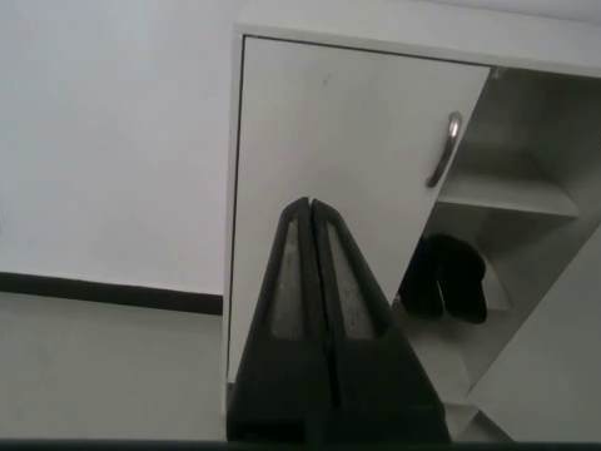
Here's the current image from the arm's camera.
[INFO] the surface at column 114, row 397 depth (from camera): 33 in
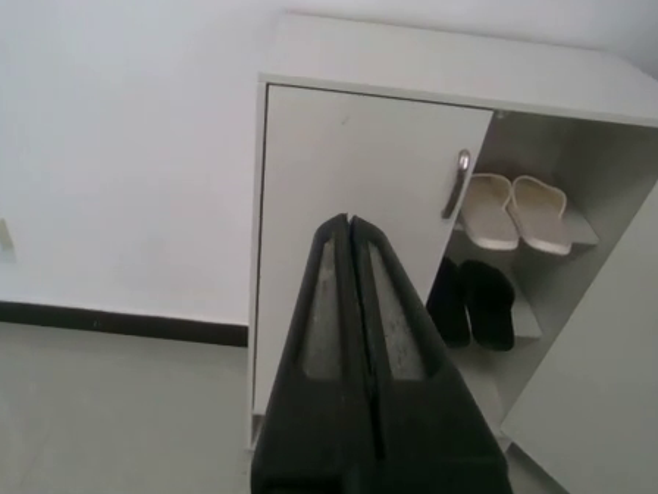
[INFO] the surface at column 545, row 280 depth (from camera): 33 in
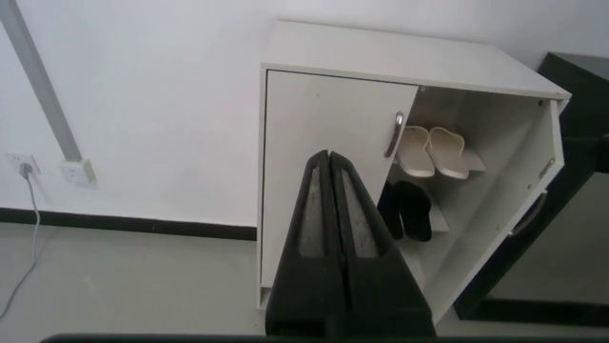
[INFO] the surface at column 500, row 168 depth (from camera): 25 in
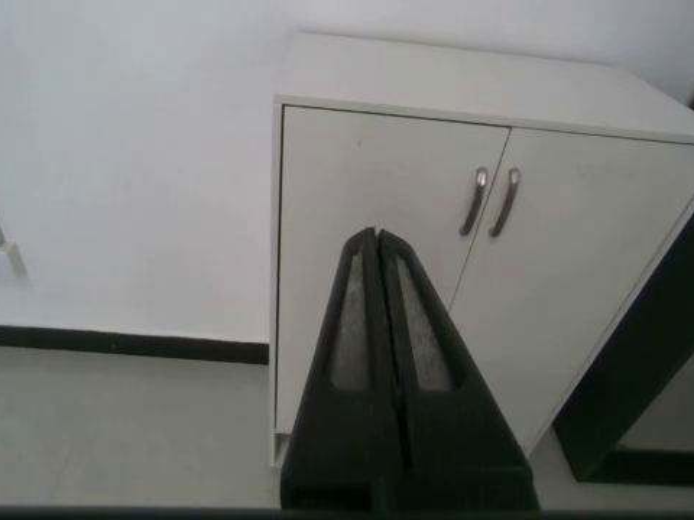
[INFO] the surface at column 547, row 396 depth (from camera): 31 in
